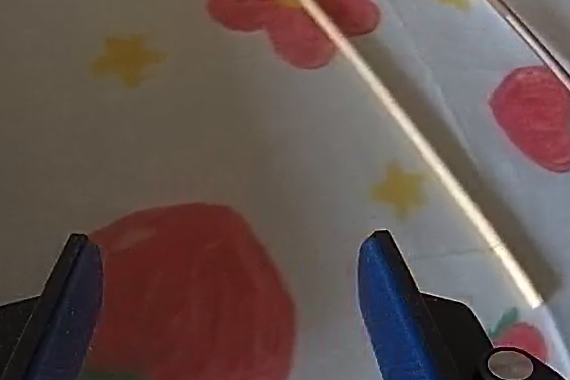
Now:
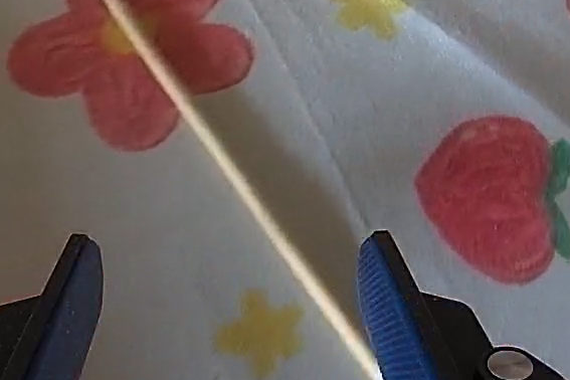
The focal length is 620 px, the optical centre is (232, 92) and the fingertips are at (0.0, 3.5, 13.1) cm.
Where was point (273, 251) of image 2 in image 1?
[405, 136]
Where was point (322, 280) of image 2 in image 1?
[441, 160]
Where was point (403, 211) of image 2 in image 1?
[483, 120]
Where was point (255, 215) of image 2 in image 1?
[393, 113]
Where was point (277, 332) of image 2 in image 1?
[410, 189]
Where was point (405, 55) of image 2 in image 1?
[476, 22]
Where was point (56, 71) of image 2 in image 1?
[245, 15]
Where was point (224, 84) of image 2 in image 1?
[363, 31]
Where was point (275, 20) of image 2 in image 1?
out of view
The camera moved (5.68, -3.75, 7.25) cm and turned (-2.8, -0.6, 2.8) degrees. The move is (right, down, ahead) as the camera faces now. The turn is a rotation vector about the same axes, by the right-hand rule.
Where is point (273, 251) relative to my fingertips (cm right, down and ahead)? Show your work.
Same point in image 1: (405, 136)
Lens distortion: small
With the camera's turn undone = (405, 136) rotated by (2.8, 0.6, -2.8) degrees = (413, 97)
Disparity in y = 97 - 251 = -154 px
Pixels from centre = 97 - 92 = 5 px
Depth = (focal length × move down - pixels from centre × move ahead) / disparity = (620 × (-3.75) - 5 × 7.25) / (-154) = (-2325 - 36.25) / (-154) = -2361.25 / (-154) = 15.3 cm
Right of the camera = (x - centre x) × depth / focal length = (273 - 232) × 15.3 / 620 = 1.0 cm
Down from the camera = (y - centre y) × depth / focal length = (251 - 92) × 15.3 / 620 = 3.9 cm
From the fingertips = (right, down, depth) - fingertips = (1.0, 3.9, 15.3) - (0.0, 3.5, 13.1) = (1.0, 0.4, 2.2) cm
Between the fingers? no
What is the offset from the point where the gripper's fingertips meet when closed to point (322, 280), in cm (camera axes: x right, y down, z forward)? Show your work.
Same point in image 1: (441, 160)
Lens distortion: small
With the camera's turn undone = (441, 160) rotated by (2.8, 0.6, -2.8) degrees = (450, 119)
Disparity in y = 119 - 280 = -161 px
Pixels from centre = 119 - 92 = 27 px
Depth = (focal length × move down - pixels from centre × move ahead) / disparity = (620 × (-3.75) - 27 × 7.25) / (-161) = (-2325 - 195.75) / (-161) = -2520.75 / (-161) = 15.7 cm
Right of the camera ≈ 2.4 cm
Down from the camera ≈ 5.0 cm
From the fingertips = (right, down, depth) - fingertips = (2.4, 5.0, 15.7) - (0.0, 3.5, 13.1) = (2.4, 1.5, 2.6) cm
Between the fingers? no
